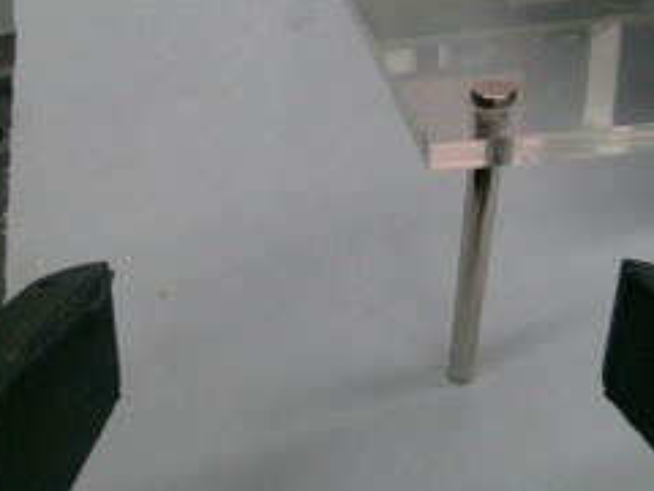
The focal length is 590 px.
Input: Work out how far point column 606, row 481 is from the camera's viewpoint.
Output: 5.2 inches
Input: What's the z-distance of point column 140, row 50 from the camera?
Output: 10.0 inches
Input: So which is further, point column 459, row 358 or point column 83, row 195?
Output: Point column 83, row 195
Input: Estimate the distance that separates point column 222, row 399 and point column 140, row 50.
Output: 6.8 inches
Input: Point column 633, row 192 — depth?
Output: 7.3 inches
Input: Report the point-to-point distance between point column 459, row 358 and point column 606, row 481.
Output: 1.6 inches
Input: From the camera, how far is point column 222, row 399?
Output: 5.8 inches
